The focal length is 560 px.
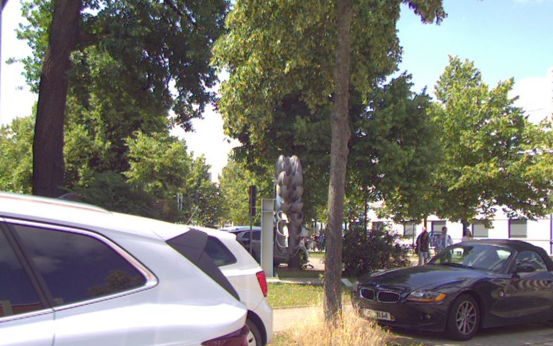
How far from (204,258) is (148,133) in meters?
27.8

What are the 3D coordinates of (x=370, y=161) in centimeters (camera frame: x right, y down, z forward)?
(295, -32, 1899)

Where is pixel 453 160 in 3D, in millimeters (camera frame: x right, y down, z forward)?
(8194, -501, 28440)

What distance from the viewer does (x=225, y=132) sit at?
7.27 meters

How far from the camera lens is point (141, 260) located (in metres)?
2.18

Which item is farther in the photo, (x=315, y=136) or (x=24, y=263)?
(x=315, y=136)

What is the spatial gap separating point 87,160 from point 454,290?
2952 centimetres

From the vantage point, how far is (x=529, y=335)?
7911 mm

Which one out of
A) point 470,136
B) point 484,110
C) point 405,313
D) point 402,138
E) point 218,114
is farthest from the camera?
point 484,110

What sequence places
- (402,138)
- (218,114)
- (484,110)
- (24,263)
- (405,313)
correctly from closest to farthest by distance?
(24,263)
(218,114)
(405,313)
(402,138)
(484,110)

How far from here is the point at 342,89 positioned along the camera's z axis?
7.55 meters

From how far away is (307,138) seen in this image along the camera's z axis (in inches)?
769

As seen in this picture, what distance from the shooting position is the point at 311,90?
894cm

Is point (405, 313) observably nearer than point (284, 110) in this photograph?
Yes

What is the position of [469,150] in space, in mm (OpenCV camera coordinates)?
(9530, -994, 30384)

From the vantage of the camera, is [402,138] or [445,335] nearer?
[445,335]

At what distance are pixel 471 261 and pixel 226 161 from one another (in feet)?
233

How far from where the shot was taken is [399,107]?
17.0 meters

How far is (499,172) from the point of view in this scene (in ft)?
93.0

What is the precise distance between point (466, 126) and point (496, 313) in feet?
64.7

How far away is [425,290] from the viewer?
788 cm

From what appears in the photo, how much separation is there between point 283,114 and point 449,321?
11.3 meters

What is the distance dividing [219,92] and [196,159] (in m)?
43.2
